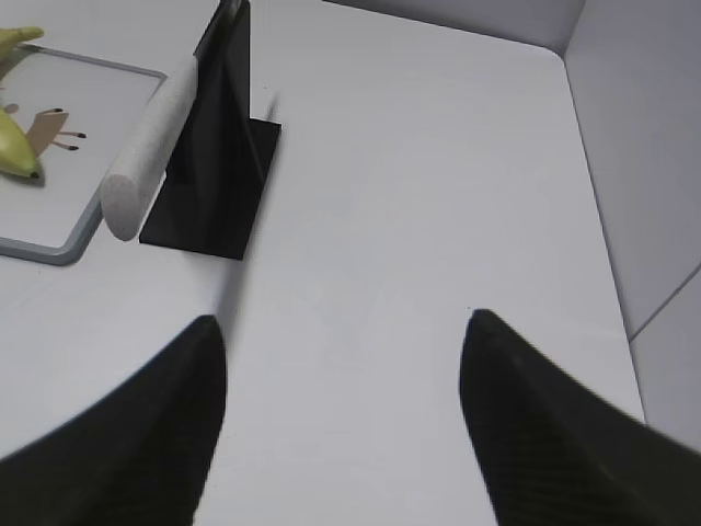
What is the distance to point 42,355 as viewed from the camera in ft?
1.127

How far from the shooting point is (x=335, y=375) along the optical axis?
0.365 meters

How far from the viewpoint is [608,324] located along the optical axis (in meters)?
0.425

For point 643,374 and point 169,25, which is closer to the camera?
point 643,374

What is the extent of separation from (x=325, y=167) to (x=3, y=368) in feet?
0.924

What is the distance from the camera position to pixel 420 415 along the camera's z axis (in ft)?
1.173

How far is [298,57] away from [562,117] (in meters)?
0.288

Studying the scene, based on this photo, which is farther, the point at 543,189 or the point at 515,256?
the point at 543,189

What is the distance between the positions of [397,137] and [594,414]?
1.502ft

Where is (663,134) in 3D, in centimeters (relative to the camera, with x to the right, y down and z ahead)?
(24.4, -8.5, 42.5)

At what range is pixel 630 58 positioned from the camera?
19.46 inches

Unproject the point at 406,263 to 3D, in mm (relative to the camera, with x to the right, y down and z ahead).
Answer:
(44, 17, 431)

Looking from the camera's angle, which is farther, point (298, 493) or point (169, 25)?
point (169, 25)

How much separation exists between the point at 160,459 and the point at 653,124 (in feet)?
1.543

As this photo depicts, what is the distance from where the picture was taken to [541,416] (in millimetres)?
81

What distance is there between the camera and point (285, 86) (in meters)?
0.540

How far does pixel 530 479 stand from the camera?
0.085 meters
